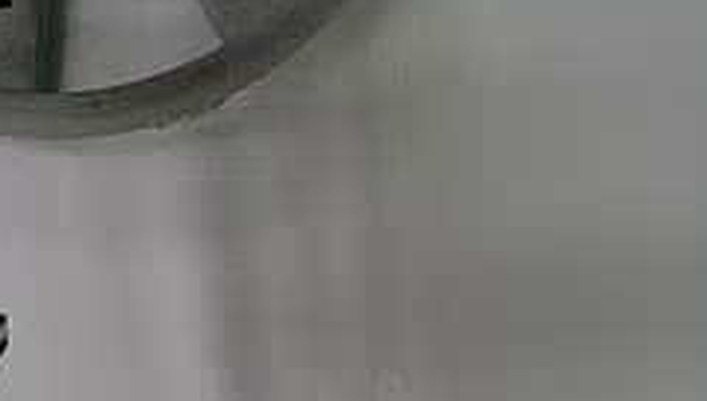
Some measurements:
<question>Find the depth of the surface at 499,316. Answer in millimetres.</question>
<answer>Roughly 288 mm from the viewpoint.</answer>
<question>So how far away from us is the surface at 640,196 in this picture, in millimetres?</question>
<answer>About 294 mm from the camera.</answer>
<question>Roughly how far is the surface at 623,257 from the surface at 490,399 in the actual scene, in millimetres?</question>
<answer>I'd say 85 mm.</answer>
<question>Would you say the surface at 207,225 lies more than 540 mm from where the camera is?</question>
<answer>No</answer>
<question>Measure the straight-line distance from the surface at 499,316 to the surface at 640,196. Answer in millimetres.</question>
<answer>Straight line: 82 mm.</answer>
